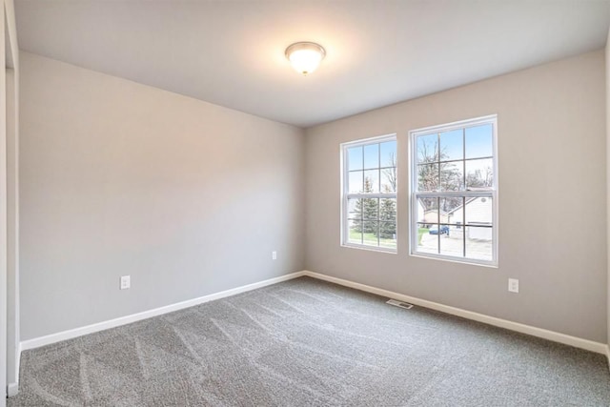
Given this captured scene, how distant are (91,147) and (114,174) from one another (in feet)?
1.00

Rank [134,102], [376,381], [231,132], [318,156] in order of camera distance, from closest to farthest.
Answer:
[376,381], [134,102], [231,132], [318,156]

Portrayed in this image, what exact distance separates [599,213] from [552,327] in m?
1.05

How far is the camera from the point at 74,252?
2580 millimetres

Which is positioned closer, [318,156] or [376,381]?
[376,381]

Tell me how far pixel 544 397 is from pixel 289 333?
1.86m

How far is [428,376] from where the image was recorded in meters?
2.03

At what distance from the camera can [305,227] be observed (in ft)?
15.6

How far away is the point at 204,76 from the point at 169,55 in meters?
0.42

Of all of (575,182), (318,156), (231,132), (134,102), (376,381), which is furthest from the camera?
(318,156)

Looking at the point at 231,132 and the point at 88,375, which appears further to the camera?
the point at 231,132

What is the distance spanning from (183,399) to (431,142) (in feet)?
11.0

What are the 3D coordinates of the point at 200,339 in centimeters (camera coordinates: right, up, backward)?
(-91, -119, -255)

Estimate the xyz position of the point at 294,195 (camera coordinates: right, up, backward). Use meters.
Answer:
(-0.16, 0.12, -4.59)

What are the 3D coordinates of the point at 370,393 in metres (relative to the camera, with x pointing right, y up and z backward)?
(0.42, -1.21, -1.86)

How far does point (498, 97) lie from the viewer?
282 centimetres

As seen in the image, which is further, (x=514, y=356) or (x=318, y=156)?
(x=318, y=156)

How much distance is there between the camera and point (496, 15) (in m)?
1.93

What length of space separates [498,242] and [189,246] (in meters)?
3.24

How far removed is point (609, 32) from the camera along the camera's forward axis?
6.81 ft

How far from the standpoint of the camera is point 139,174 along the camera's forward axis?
2961 mm

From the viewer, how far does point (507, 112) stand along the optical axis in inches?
109

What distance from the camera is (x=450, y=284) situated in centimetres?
315
